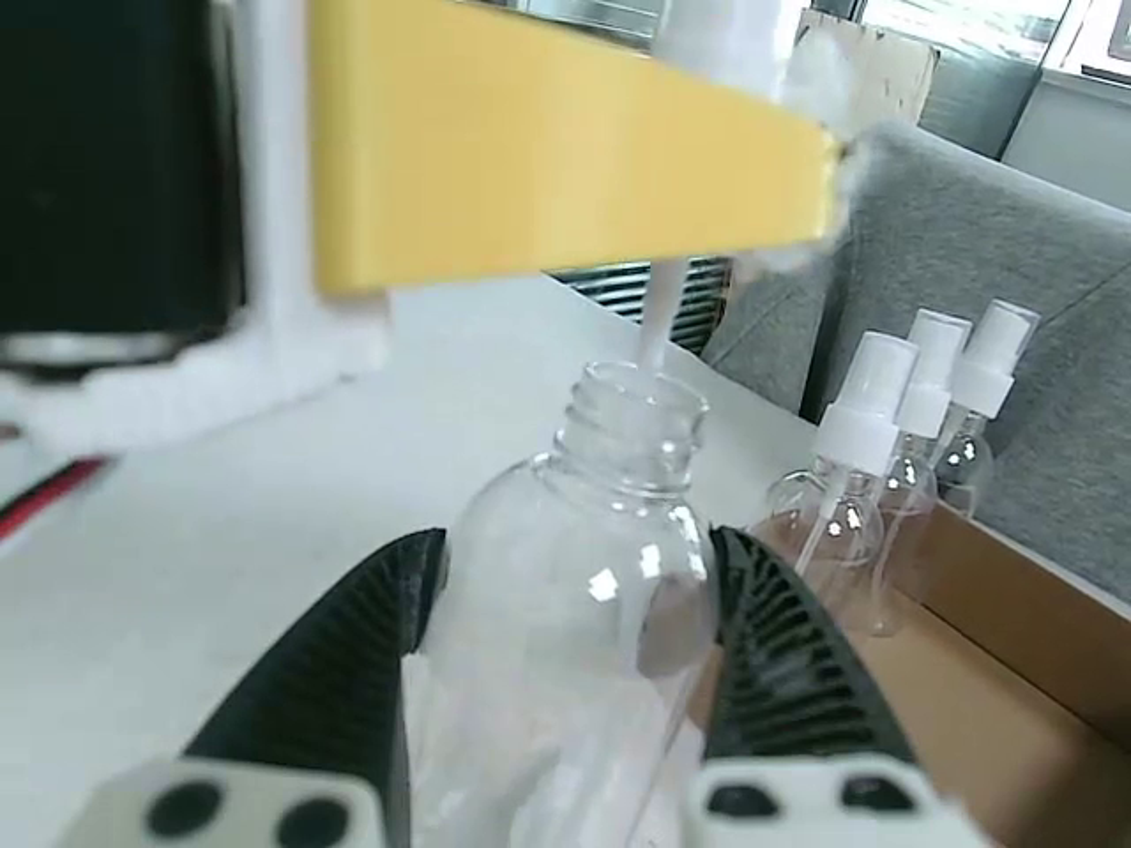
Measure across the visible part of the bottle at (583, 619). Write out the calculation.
Physical size ≈ 4.2 cm
Edge pixels: (443, 584), (707, 650)
Size in the image = sqrt((707 - 443)^2 + (650 - 584)^2) = 272 px
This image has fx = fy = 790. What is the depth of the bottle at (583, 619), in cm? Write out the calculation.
Depth = focal length * physical size / size in the image = 790 * 4.2 / 272 = 12.2 cm
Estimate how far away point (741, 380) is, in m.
0.617
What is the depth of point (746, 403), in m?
0.589
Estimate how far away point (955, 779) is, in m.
0.318
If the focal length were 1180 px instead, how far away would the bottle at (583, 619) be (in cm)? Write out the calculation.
Depth = focal length * physical size / size in the image = 1180 * 4.2 / 272 = 18.2 cm
